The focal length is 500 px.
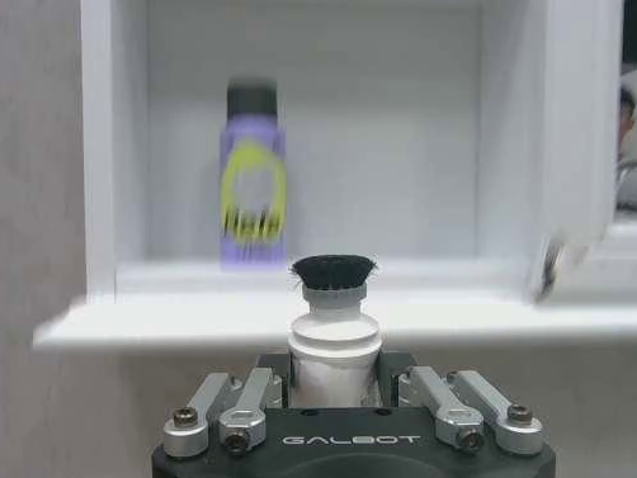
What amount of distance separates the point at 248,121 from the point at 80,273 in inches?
7.05

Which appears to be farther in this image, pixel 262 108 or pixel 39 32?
pixel 39 32

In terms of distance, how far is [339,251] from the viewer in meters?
0.400

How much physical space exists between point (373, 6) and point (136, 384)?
34.6 cm

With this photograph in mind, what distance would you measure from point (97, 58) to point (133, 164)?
0.075 meters

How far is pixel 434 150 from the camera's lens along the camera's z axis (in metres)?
0.405

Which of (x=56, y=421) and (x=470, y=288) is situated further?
(x=56, y=421)

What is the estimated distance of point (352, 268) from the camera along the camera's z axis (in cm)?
20.7

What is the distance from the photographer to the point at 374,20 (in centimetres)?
39.0

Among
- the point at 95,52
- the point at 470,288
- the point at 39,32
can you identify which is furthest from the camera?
the point at 39,32

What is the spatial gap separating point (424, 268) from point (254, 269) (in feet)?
0.355

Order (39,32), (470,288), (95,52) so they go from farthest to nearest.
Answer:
(39,32) → (470,288) → (95,52)

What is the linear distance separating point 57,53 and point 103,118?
0.421ft

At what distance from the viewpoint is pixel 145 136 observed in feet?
1.212

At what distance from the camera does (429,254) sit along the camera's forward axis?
409mm

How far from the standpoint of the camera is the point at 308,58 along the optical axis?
1.272ft

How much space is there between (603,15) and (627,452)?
356 millimetres

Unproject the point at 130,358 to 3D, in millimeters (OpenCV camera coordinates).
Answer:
(-146, 93, 382)

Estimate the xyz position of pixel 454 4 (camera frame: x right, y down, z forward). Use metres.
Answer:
(0.106, -0.183, 0.391)

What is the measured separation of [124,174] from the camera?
316 mm

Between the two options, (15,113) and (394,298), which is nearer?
(394,298)

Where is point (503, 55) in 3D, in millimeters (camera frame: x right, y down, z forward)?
(131, -130, 357)

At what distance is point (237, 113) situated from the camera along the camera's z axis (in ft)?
1.056
